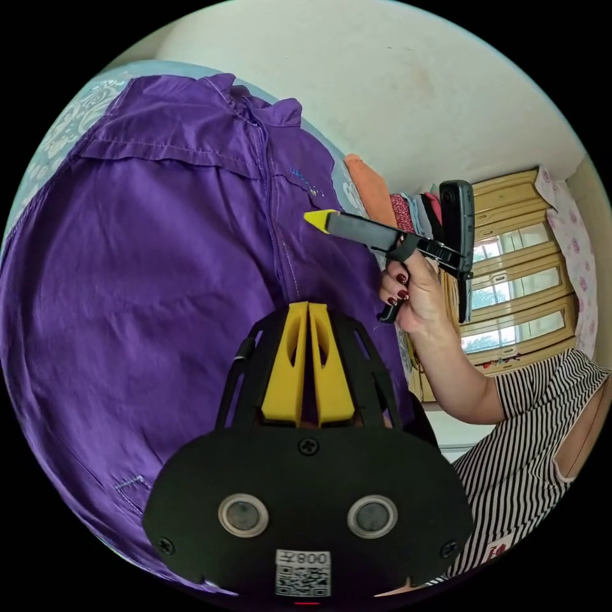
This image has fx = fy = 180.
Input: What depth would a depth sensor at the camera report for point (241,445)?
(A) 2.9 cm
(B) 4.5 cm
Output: B
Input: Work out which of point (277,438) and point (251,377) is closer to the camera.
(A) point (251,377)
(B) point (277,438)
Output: B
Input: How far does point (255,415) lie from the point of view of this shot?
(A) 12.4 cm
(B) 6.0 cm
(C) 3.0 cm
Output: B
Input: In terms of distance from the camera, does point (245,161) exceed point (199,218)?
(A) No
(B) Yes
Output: B
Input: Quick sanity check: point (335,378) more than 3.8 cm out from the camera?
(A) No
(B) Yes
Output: B
